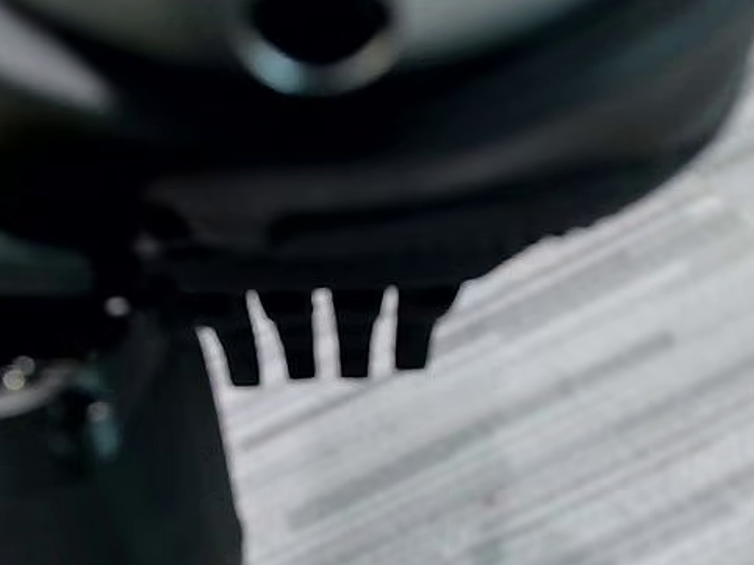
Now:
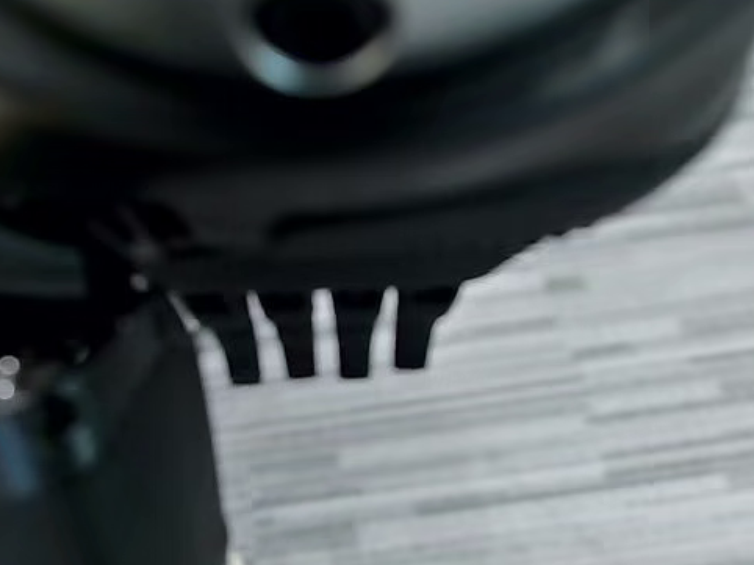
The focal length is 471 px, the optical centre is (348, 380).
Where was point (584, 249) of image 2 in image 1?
hidden
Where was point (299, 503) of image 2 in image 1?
hidden
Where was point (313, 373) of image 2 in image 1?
on the gripper
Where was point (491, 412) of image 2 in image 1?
hidden
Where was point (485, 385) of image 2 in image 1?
hidden
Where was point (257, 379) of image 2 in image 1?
on the gripper
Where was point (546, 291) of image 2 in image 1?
hidden
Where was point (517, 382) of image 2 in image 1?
hidden
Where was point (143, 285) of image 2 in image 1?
on the gripper
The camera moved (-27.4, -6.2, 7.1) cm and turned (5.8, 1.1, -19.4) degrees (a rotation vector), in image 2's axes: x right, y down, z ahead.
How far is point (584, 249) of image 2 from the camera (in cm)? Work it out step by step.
Same point in image 1: hidden, so can't triangulate
Depth: about 73.4 cm
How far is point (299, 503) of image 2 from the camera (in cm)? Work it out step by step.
Same point in image 1: hidden, so can't triangulate
Depth: about 58.8 cm
